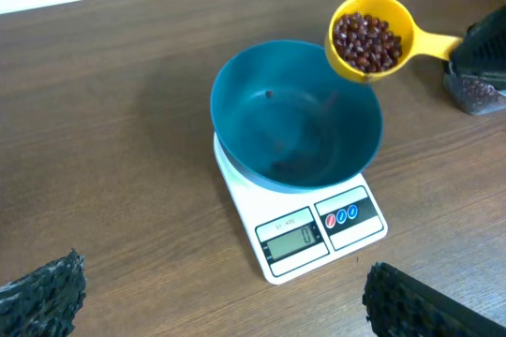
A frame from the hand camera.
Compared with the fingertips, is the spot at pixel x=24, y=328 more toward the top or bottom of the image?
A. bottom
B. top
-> A. bottom
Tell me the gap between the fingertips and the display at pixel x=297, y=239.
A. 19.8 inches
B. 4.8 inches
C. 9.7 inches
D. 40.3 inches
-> C. 9.7 inches
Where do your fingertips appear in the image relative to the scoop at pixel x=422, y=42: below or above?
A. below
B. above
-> A. below
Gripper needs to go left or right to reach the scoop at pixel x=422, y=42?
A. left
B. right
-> B. right
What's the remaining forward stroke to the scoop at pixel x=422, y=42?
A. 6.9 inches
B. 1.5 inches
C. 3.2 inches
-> A. 6.9 inches
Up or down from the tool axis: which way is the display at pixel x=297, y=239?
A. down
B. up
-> A. down
